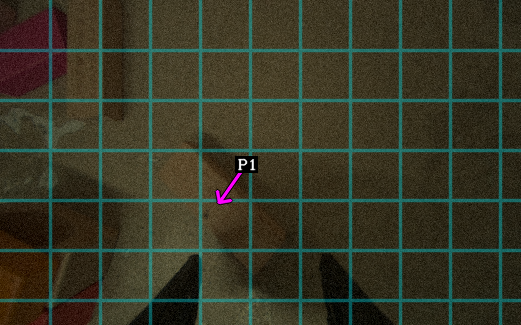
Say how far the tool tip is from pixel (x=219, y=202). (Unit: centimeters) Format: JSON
{"answer_cm": 3.6}
